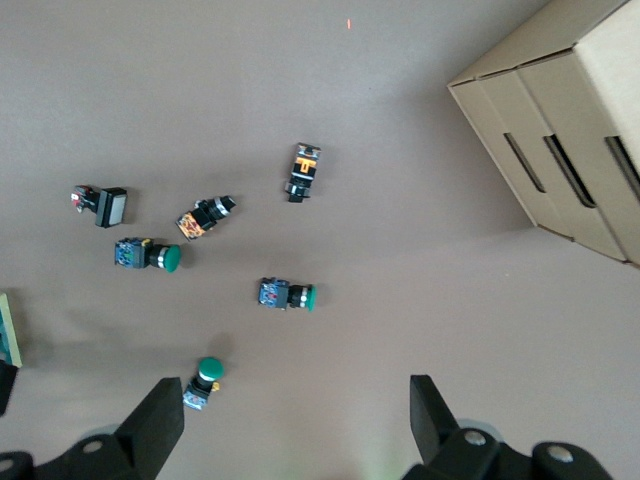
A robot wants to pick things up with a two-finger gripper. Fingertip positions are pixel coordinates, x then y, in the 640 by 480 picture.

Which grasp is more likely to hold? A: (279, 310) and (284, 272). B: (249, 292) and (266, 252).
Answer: A

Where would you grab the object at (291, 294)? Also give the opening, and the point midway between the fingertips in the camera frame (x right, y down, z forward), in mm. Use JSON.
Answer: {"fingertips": [[282, 316], [293, 267]], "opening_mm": 79, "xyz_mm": [-50, 74, 560]}

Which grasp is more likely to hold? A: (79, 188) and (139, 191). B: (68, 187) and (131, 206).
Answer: B

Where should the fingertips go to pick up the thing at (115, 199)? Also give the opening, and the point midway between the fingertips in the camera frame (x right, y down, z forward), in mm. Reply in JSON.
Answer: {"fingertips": [[71, 203], [130, 206]], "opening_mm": 78, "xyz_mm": [-296, -49, 513]}

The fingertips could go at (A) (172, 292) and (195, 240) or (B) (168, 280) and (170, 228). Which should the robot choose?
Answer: B

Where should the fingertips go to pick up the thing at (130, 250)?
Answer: [[150, 269], [151, 231]]

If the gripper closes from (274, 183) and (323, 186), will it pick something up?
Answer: Yes

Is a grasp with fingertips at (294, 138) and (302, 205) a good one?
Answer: Yes

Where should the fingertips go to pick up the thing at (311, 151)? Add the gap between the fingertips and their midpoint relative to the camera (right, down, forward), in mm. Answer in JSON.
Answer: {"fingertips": [[284, 169], [320, 178]], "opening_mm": 50, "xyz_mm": [-26, -89, 512]}

